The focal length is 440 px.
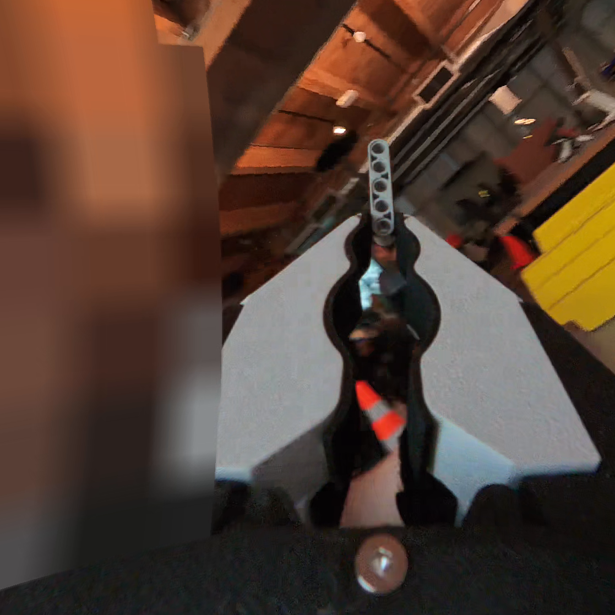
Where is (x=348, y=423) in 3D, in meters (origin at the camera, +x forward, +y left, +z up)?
(0.076, -0.008, -0.019)

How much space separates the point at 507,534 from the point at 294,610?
0.025m

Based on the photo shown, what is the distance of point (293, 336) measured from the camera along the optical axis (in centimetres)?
9.0

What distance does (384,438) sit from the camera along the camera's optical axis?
5.393 feet

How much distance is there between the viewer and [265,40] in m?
2.939

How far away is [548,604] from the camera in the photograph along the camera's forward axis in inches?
1.84

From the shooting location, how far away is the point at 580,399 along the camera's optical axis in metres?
0.069

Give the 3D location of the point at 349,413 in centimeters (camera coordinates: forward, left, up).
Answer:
(7.7, -0.8, -1.7)

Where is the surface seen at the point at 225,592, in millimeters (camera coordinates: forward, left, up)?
(55, 7, -30)

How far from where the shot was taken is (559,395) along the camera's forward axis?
70 millimetres

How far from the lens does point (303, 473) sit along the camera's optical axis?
7.4cm

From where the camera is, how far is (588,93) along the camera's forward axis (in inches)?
65.58

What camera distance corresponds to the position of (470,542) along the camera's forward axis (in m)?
0.053
